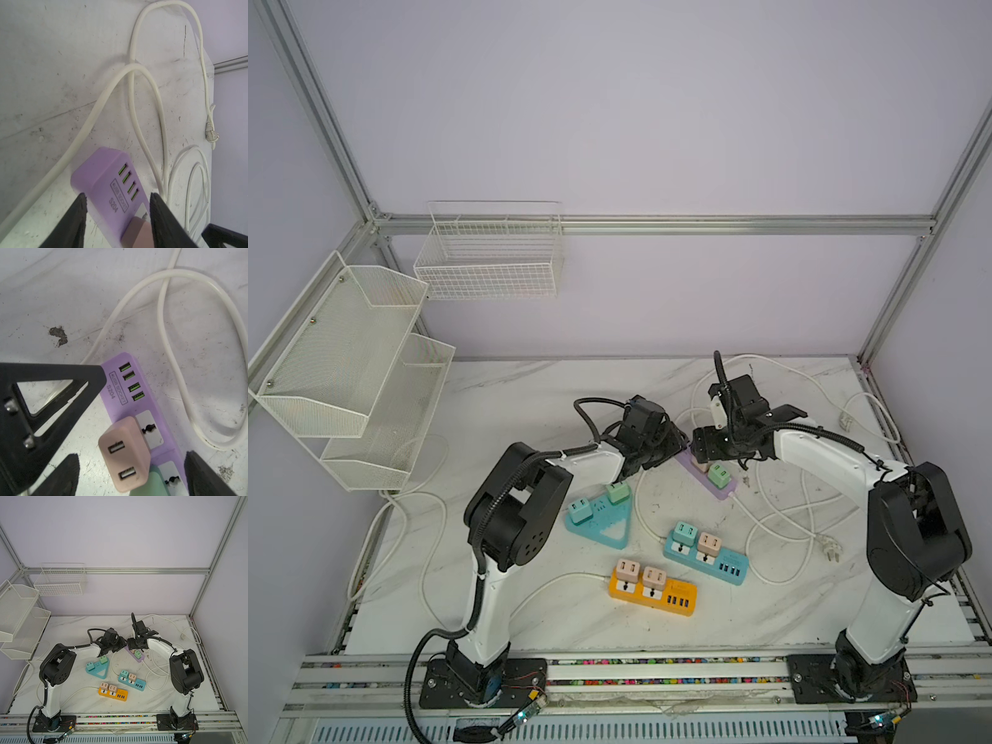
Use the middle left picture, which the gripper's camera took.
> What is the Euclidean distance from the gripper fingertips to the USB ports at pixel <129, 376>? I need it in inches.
3.2 in
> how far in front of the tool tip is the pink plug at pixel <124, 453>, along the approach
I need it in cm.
1.3 cm
